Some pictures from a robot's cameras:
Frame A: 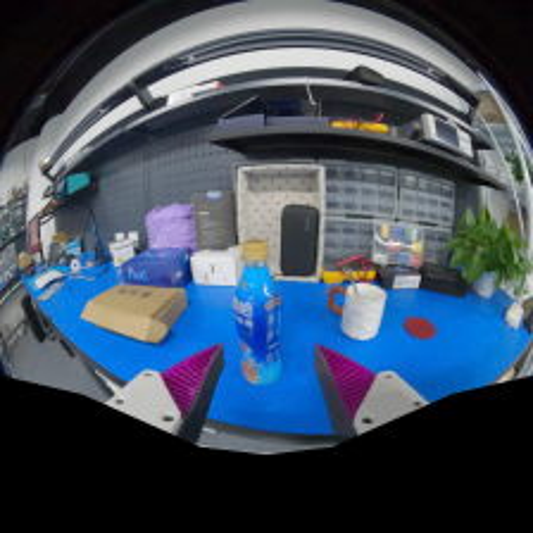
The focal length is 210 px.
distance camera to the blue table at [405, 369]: 10.5 inches
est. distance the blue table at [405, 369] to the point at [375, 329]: 4.3 inches
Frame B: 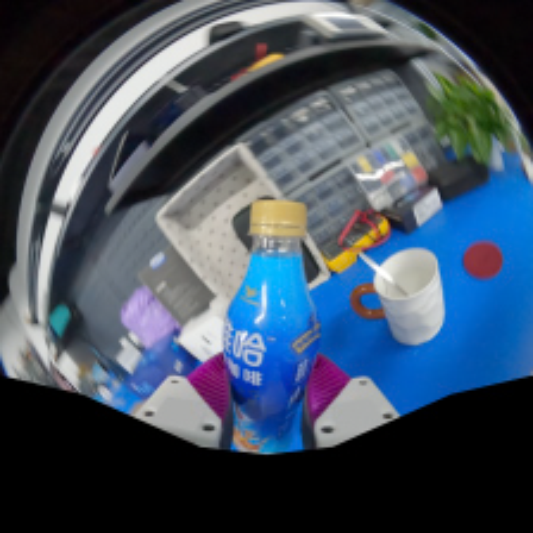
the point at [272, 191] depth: 15.2 inches
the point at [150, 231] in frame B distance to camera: 27.2 inches
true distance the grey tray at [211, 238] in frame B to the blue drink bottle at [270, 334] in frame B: 17.9 inches
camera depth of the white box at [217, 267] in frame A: 24.2 inches
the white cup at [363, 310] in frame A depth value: 13.3 inches
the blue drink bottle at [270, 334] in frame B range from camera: 3.4 inches
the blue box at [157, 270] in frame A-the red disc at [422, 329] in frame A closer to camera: The red disc
